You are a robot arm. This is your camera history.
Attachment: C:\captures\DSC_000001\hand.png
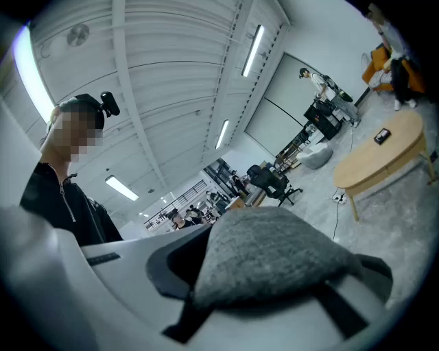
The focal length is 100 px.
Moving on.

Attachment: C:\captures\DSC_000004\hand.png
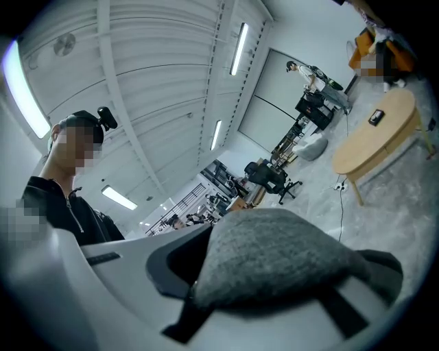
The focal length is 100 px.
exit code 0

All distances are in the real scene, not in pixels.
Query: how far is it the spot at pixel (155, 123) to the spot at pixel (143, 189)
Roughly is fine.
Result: approximately 1.7 meters
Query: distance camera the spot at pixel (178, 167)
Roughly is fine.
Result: approximately 3.2 meters
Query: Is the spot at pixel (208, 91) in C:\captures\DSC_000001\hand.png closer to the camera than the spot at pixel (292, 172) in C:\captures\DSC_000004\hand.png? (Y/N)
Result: Y
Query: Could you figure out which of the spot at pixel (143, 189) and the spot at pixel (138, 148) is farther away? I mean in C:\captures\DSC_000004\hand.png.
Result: the spot at pixel (143, 189)
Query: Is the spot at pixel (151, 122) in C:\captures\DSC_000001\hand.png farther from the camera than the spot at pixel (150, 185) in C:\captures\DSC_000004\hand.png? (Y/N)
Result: N
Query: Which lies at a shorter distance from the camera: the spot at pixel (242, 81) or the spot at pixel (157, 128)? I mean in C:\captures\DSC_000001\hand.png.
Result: the spot at pixel (157, 128)
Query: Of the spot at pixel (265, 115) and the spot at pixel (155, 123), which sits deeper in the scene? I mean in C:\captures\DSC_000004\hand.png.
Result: the spot at pixel (265, 115)
